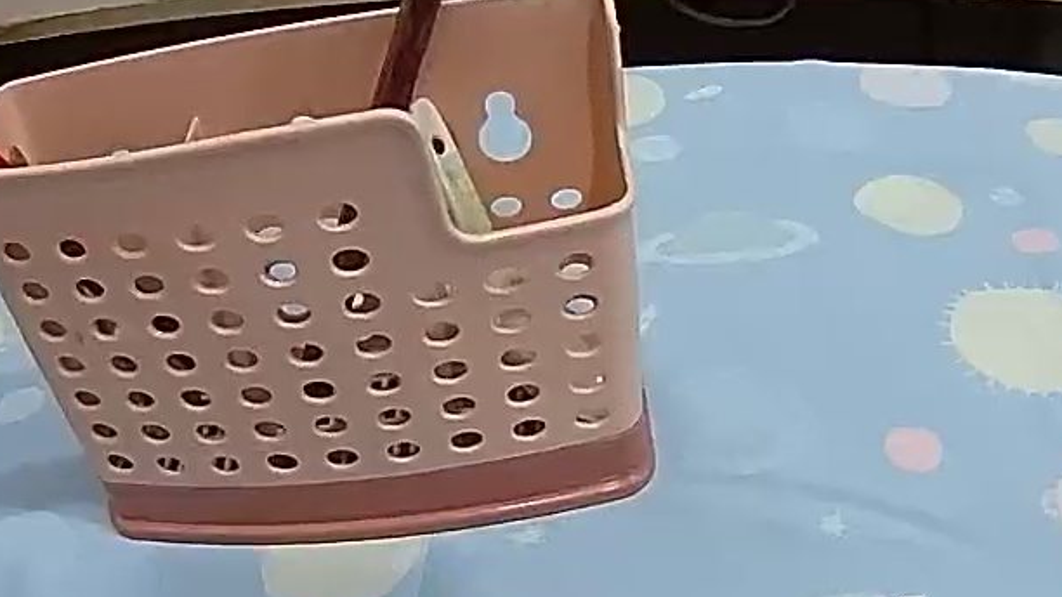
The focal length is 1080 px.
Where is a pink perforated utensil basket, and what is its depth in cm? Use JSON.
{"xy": [249, 299], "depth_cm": 28.2}
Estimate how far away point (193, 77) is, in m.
0.307
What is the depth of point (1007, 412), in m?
0.338
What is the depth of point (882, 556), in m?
0.303
